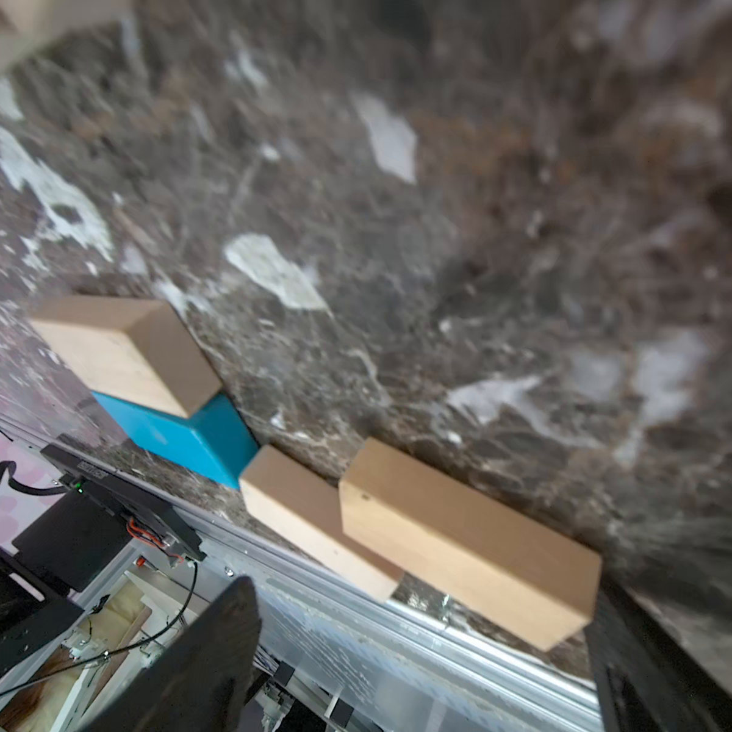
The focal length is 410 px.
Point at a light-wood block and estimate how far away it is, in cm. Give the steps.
Location: (478, 550)
Edges: (339, 482), (592, 613)
Size in pixels = sqrt((592 - 339)^2 + (613 - 482)^2) = 285 px
Physical size ≈ 5.9 cm
Depth = focal length * physical size / size in pixels = 410 * 5.9 / 285 = 8.5 cm
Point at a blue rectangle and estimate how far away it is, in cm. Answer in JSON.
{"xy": [210, 443], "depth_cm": 12.5}
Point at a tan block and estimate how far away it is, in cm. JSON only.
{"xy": [124, 341], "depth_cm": 10.2}
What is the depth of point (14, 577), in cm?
29.8
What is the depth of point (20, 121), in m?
0.091
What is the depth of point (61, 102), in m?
0.079
